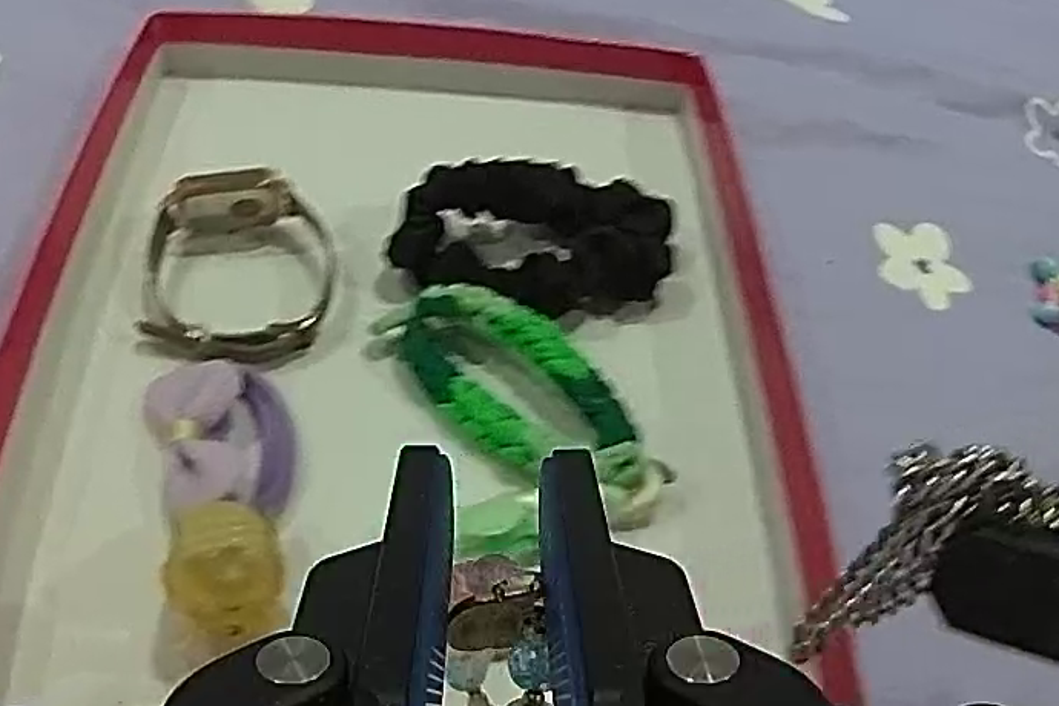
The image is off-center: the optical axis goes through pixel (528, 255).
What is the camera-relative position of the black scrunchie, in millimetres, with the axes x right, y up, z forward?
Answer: (35, -8, 283)
